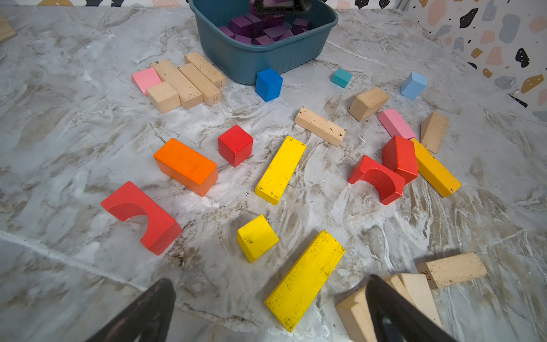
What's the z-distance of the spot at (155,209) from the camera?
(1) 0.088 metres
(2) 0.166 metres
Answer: 2
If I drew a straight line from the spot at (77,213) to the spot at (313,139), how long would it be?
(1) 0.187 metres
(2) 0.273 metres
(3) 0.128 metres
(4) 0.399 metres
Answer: 2
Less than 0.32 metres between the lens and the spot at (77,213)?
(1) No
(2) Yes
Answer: 2
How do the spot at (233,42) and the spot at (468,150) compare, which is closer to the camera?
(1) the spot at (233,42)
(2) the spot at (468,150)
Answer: 1
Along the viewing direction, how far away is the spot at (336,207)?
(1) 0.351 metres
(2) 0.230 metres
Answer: 2
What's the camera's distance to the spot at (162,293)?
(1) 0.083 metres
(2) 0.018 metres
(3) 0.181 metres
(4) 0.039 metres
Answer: 1
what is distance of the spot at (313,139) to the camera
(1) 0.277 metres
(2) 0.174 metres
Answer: 1
